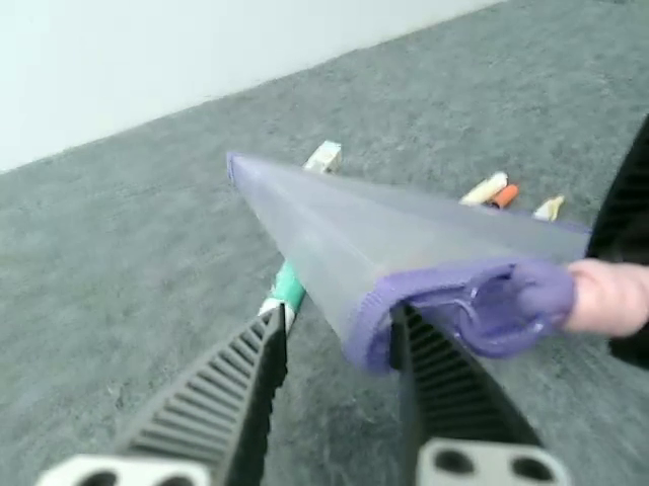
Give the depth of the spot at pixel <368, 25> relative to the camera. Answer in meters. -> 0.52 meters.
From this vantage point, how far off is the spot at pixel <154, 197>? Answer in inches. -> 15 inches.
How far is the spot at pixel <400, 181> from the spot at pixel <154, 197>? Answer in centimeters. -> 20 centimeters.
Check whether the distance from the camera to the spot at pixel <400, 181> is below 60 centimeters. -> Yes.
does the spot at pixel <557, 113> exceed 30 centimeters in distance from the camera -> Yes.
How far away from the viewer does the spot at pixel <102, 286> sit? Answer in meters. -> 0.31 meters.
